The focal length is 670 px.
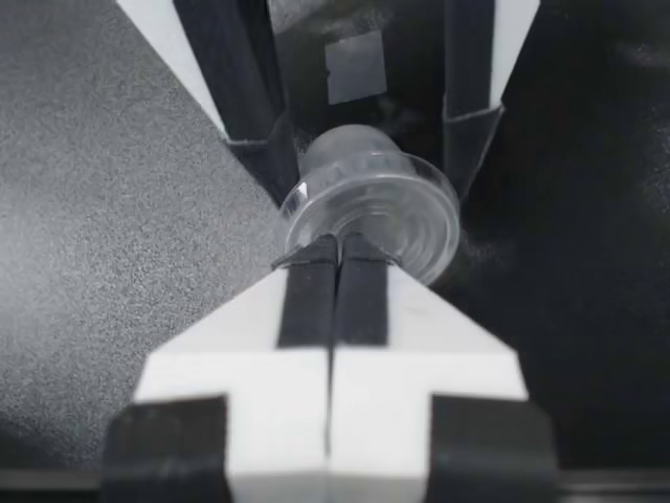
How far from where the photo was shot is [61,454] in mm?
213

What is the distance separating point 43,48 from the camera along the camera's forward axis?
259 millimetres

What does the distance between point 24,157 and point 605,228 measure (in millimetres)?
203

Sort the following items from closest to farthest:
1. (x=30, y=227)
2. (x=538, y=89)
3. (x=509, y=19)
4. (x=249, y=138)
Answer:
(x=509, y=19) < (x=249, y=138) < (x=538, y=89) < (x=30, y=227)

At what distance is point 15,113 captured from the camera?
0.839 ft

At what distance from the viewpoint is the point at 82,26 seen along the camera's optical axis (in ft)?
0.834

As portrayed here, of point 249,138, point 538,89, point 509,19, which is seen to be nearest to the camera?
point 509,19

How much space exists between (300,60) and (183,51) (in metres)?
0.095

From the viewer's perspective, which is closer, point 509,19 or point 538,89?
point 509,19

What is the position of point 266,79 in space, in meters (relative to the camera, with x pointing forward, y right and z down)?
(0.140, -0.014, -0.038)

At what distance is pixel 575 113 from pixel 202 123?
0.118 meters

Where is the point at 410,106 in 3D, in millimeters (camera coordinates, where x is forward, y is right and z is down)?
(199, 24, -46)

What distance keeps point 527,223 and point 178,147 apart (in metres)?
0.117

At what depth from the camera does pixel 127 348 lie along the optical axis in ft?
0.702

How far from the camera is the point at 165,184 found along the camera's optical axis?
0.223 m

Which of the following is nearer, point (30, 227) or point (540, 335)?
point (540, 335)

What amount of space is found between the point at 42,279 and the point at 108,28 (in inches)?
3.80

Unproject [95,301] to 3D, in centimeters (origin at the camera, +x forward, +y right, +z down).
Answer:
(22.2, -7.9, 1.3)

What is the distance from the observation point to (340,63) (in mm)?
211

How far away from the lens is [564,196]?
0.178 metres

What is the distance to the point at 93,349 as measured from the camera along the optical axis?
0.716 feet

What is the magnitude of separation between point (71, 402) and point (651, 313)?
0.572 ft
